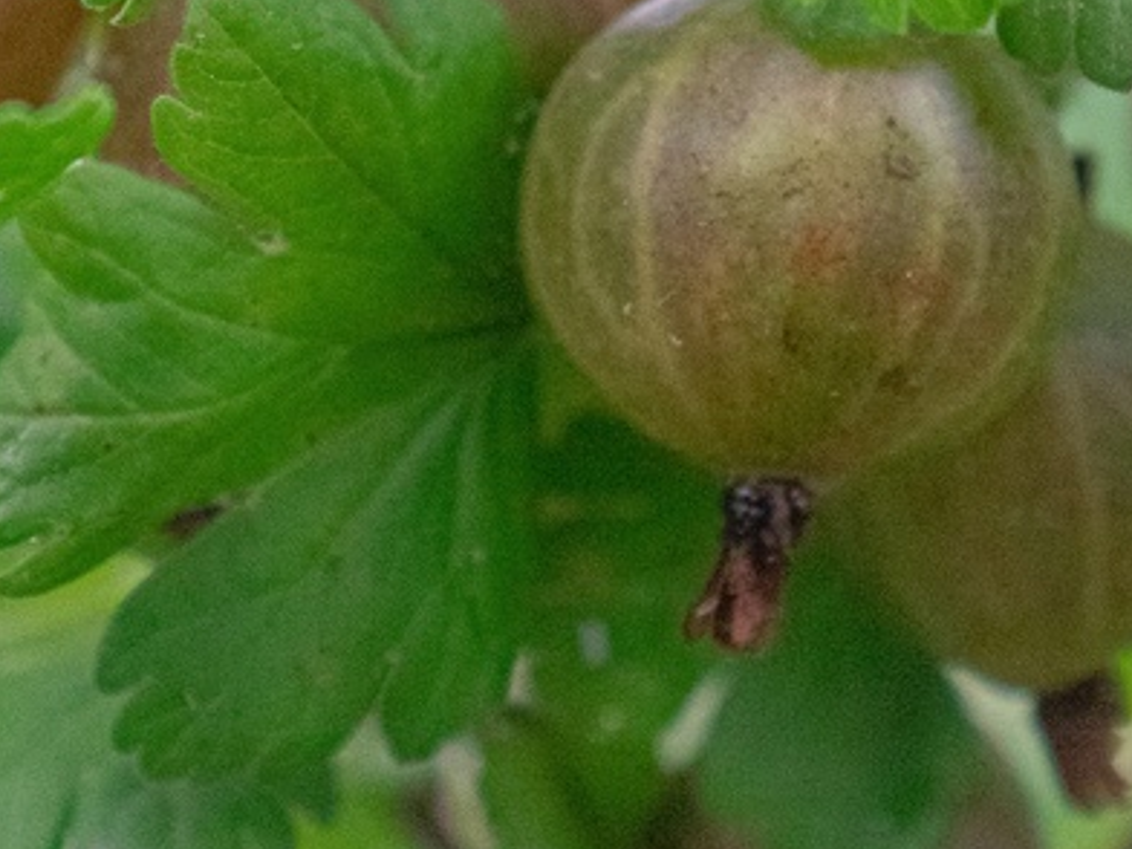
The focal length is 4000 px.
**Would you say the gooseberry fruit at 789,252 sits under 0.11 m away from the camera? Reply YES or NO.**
NO.

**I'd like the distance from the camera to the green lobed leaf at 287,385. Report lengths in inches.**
6.2 in.

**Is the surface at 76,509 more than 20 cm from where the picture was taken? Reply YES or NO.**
NO.

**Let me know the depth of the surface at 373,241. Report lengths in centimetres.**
15.5 cm.

